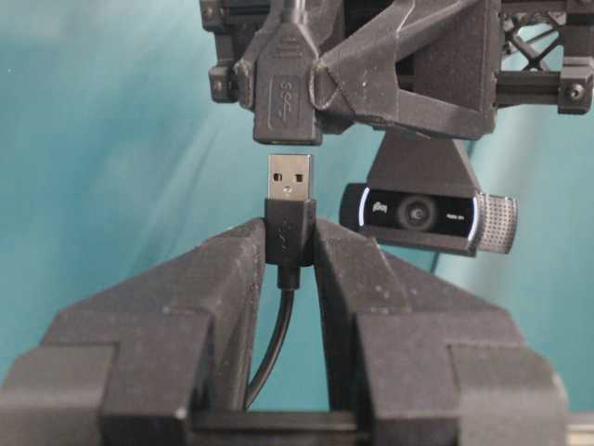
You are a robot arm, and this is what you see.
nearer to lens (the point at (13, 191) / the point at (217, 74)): The point at (217, 74)
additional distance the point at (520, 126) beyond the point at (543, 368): 46 cm
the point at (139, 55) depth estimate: 28 cm
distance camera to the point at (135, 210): 29 cm
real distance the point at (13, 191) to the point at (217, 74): 13 cm
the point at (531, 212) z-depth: 57 cm
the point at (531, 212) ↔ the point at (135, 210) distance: 41 cm
